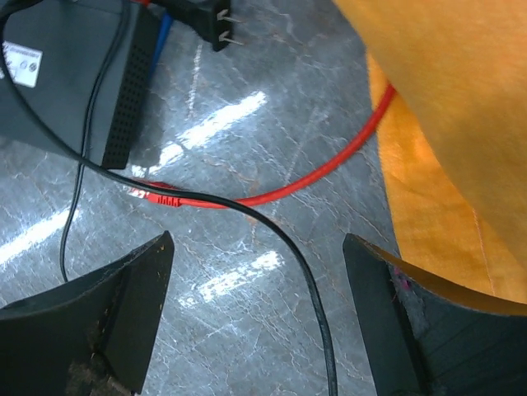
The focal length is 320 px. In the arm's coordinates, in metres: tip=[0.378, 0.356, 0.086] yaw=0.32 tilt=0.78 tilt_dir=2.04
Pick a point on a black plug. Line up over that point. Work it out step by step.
Black plug: pixel (207, 16)
Where the gripper would land: (273, 219)
Error right in the image ≈ -0.034 m
Error up in the image ≈ 0.121 m
Image right, in the arm's axes = (cos(yaw), sin(yaw)) = (cos(0.32), sin(0.32)) = (0.949, 0.315)
Image up, in the arm's axes = (-sin(yaw), cos(yaw)) = (-0.315, 0.949)
Move = error right * image right + error up * image up = -0.034 * (0.949, 0.315) + 0.121 * (-0.315, 0.949) = (-0.070, 0.104) m
Target = tip + move = (0.378, 0.356) + (-0.070, 0.104) = (0.308, 0.460) m
Length of the move = sqrt((-0.070)^2 + 0.104^2) = 0.125 m
Lined up to begin with (within 0.02 m)? 0.125 >= 0.02, so no
